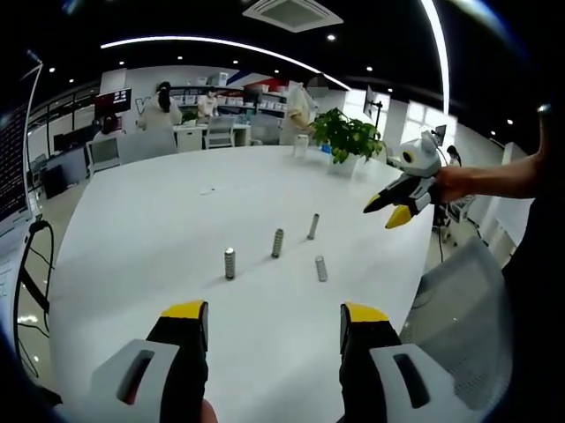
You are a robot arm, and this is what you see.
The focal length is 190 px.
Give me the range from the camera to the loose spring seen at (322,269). 31.9 cm
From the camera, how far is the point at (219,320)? 21.5 cm
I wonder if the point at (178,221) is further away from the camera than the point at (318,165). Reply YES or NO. NO
